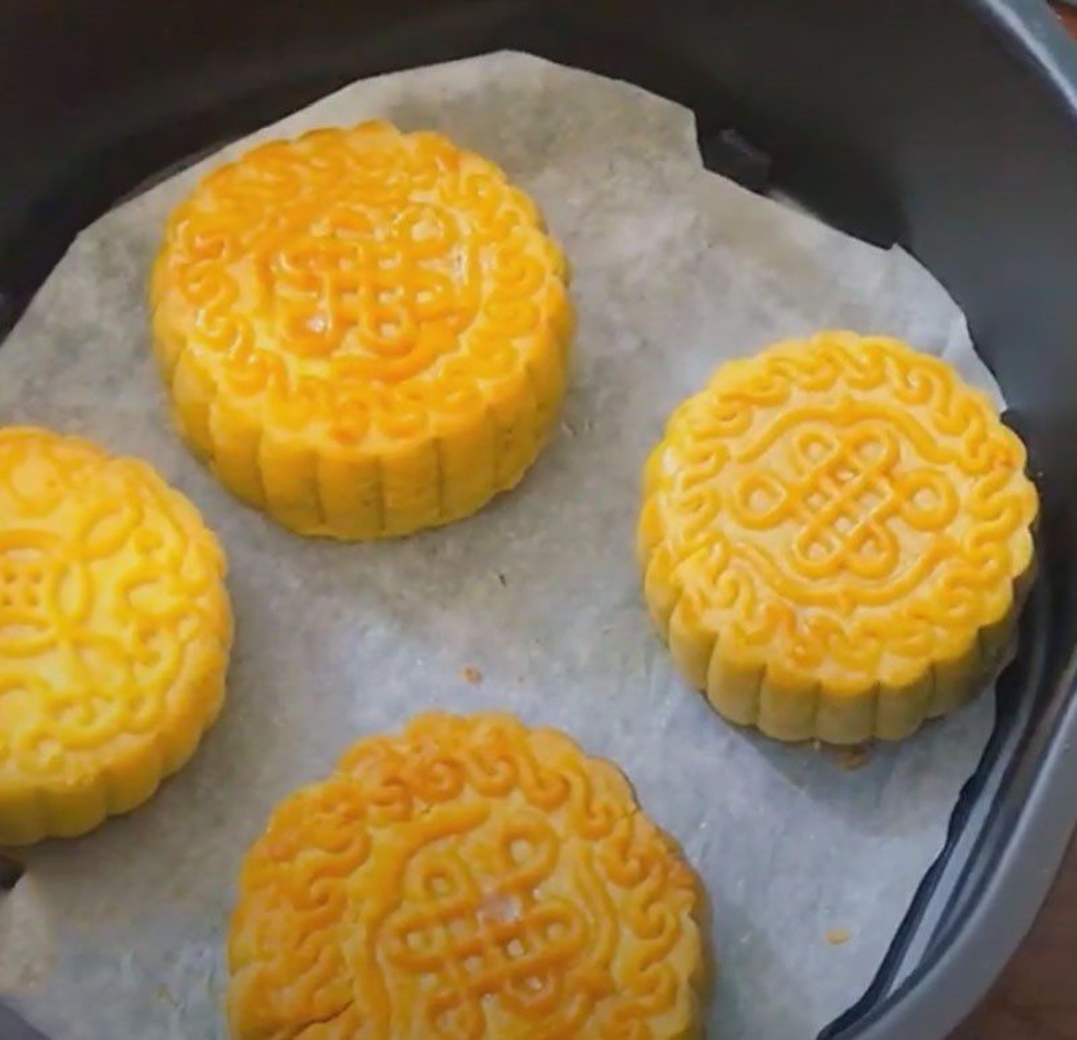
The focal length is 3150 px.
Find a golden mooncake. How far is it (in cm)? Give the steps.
Location: (466, 896)
Edge pixels: (240, 900), (700, 896)
Span in the image = √((700 - 240)² + (900 - 896)²) = 460 px
Real span ≈ 6.6 cm
Distance from the camera = focal length · real span / span in the image = 3150 · 6.6 / 460 = 45.2 cm
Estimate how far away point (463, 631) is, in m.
0.49
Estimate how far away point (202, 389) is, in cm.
48.7
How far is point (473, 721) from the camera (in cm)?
47.1
